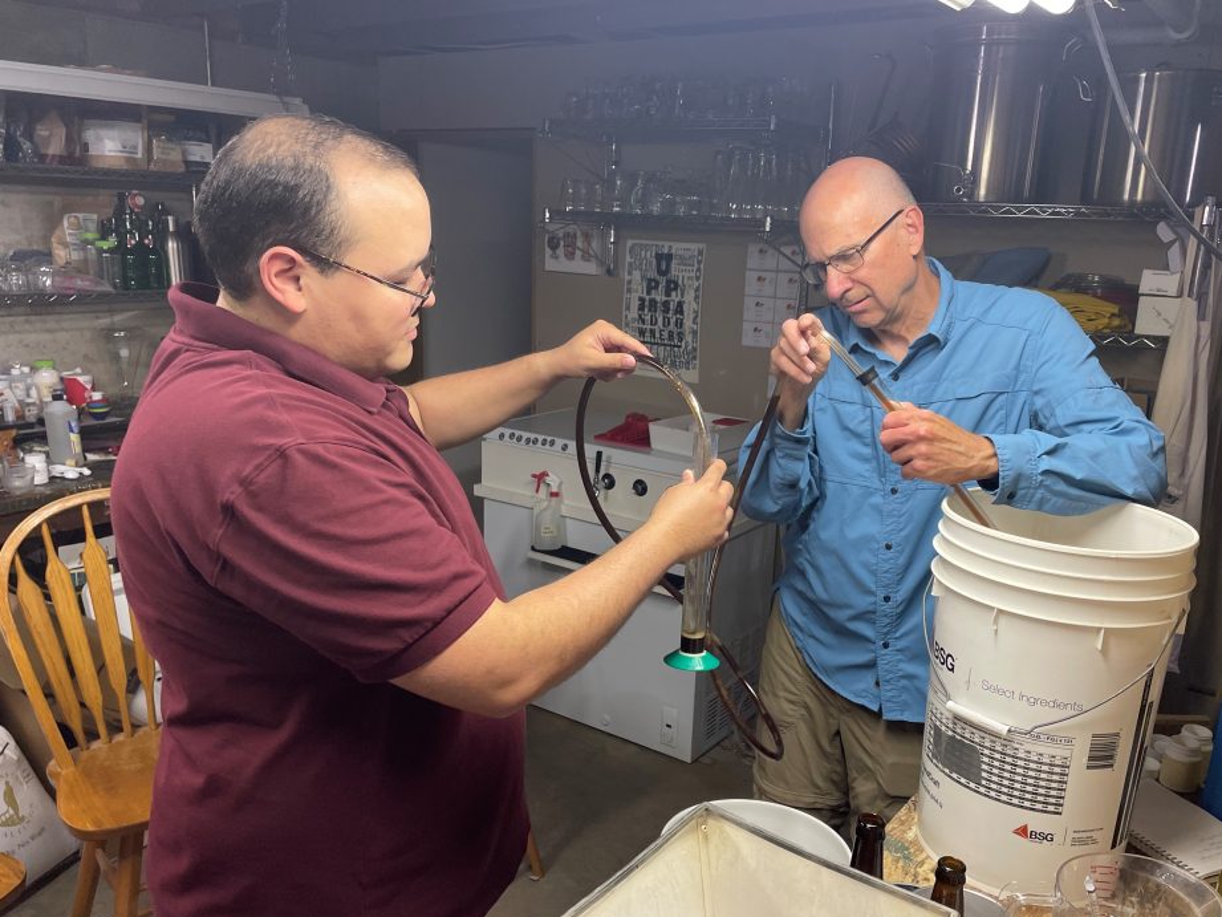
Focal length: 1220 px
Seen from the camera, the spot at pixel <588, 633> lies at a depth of 4 ft.
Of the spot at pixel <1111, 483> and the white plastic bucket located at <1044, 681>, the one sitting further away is the spot at pixel <1111, 483>.
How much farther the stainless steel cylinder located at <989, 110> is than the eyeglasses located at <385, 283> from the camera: 4 ft.
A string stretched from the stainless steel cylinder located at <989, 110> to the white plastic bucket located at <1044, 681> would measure 6 ft.
